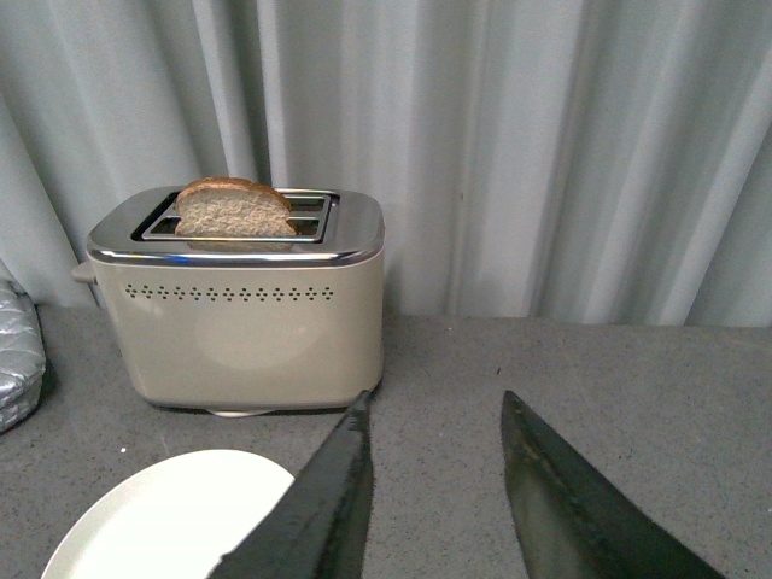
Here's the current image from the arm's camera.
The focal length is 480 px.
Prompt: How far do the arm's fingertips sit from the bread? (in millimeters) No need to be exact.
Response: 344 millimetres.

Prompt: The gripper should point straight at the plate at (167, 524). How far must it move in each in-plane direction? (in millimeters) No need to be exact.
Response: Left: 181 millimetres, then down: 274 millimetres.

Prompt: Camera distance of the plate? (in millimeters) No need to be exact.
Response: 375 millimetres.

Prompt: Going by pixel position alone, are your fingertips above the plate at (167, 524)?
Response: Yes.

